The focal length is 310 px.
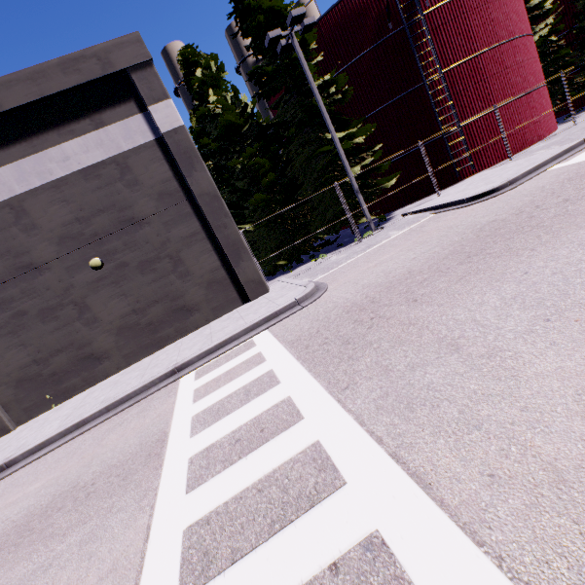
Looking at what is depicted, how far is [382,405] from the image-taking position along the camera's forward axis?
13.3 ft

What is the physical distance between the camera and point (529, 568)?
2.01 meters

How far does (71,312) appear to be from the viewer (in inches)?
467

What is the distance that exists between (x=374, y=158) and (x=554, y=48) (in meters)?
21.3

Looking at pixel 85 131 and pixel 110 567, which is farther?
pixel 85 131

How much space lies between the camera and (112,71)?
445 inches

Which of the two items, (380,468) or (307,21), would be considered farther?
(307,21)

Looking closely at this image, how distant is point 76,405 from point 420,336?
1147cm

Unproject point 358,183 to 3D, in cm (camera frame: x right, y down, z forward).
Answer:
(353, -581, 1673)

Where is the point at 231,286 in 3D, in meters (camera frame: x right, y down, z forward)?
(-2.66, -0.24, 13.45)

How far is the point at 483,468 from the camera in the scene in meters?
2.72

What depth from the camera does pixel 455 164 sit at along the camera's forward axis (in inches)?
741

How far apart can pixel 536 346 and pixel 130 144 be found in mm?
13799

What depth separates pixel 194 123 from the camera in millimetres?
32742

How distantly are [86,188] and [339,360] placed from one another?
1170 cm

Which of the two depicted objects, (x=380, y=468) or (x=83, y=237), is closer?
(x=380, y=468)

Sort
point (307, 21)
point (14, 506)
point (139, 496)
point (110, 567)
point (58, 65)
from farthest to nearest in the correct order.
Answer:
point (307, 21) → point (58, 65) → point (14, 506) → point (139, 496) → point (110, 567)

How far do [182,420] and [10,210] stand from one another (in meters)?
10.8

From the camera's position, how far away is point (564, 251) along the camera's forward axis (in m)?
5.61

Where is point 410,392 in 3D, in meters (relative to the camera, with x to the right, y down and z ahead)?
(1.51, 1.29, 4.02)

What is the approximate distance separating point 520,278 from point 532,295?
2.42 feet

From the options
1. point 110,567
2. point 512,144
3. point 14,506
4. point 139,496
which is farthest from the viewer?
point 512,144

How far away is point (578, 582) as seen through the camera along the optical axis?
186 cm
